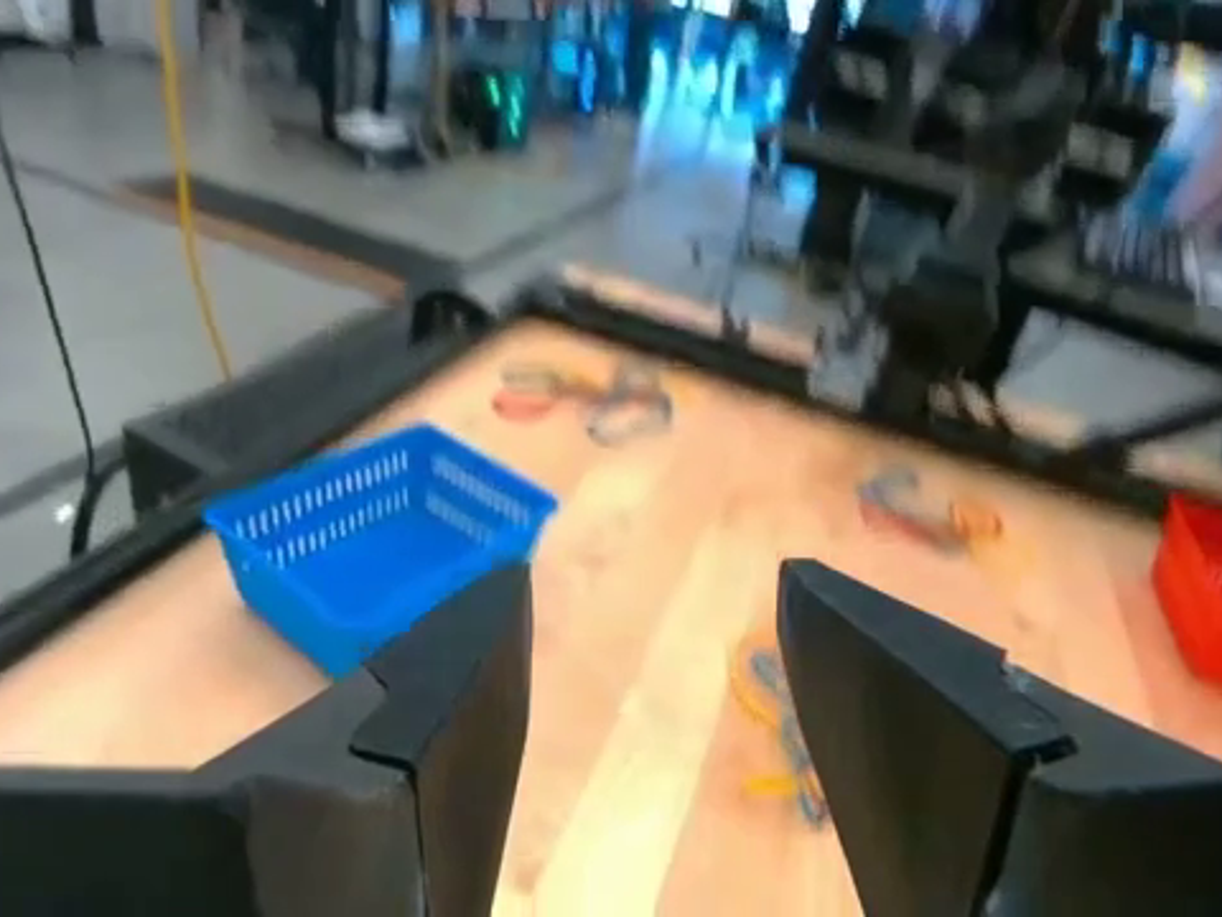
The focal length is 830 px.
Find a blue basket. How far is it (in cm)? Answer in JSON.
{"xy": [372, 531], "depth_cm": 49.0}
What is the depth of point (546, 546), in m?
0.515
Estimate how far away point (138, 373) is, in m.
2.223
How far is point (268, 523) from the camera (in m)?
0.429
